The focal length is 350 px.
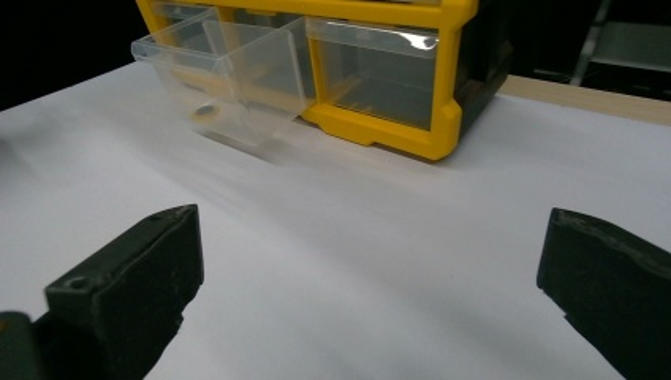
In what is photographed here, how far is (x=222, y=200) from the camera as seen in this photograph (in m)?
0.285

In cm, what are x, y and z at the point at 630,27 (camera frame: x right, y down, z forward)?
(109.1, -59.8, 126.4)

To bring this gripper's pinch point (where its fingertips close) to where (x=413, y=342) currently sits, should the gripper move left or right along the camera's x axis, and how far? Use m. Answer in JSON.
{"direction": "right", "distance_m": 0.033}

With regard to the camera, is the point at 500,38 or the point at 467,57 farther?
the point at 500,38

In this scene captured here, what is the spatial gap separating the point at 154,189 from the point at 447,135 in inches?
10.04

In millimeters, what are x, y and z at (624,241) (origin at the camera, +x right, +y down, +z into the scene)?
(56, 10, 66)

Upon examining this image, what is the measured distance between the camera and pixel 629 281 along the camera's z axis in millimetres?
64

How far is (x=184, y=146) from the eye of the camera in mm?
356

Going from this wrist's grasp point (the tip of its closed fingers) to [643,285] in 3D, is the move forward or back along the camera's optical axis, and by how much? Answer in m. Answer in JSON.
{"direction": "back", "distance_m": 0.051}

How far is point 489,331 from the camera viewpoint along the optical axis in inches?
7.09

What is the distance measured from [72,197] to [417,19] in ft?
1.083

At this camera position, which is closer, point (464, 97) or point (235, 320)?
point (235, 320)

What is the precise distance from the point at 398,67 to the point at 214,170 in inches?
7.30

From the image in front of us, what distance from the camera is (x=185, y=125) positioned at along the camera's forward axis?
38.9 cm

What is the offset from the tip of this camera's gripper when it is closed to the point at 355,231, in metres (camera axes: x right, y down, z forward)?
(0.005, 0.023, 0.131)

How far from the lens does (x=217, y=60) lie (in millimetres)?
237

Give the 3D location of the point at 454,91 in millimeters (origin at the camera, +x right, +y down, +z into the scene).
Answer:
(89, -73, 255)

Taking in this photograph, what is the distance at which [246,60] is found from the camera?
0.842 ft

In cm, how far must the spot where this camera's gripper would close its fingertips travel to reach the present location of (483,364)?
11.7

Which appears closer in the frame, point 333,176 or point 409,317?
point 409,317

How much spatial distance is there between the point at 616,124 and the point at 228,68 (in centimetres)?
32.5

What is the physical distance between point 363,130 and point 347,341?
0.184 meters

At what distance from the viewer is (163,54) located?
27.1 cm

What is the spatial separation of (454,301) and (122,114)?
0.437 meters

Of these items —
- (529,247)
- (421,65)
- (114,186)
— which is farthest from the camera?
(114,186)

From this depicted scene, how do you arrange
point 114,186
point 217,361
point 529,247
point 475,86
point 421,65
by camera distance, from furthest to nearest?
point 114,186 → point 475,86 → point 421,65 → point 529,247 → point 217,361

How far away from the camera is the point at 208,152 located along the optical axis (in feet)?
1.118
